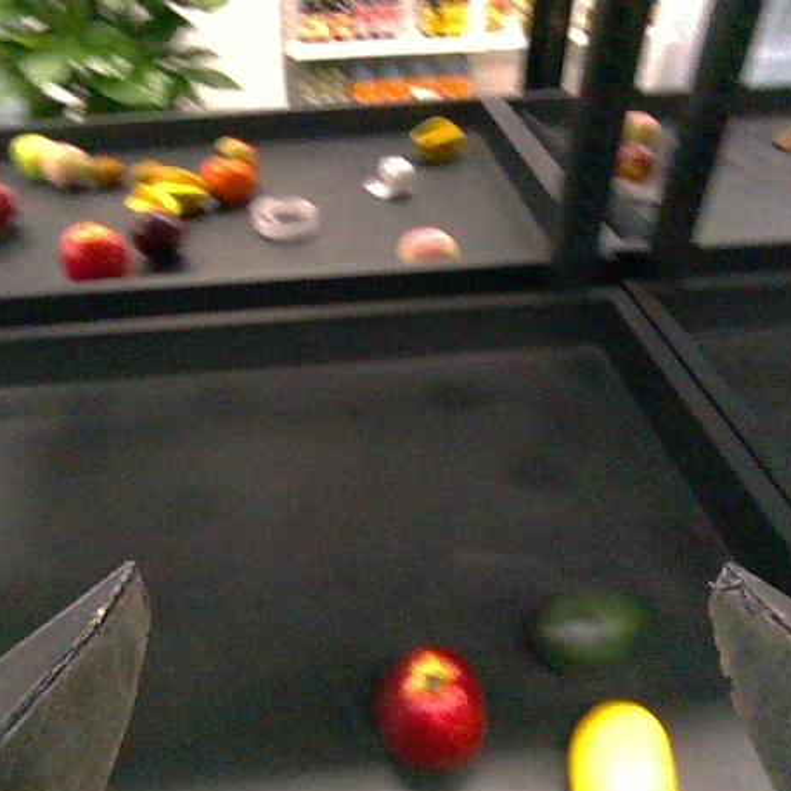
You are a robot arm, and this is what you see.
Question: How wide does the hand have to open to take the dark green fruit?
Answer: 2.0 in

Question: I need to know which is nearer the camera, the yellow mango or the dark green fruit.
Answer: The yellow mango

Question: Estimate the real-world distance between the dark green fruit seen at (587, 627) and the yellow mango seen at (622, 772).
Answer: 4.0 in

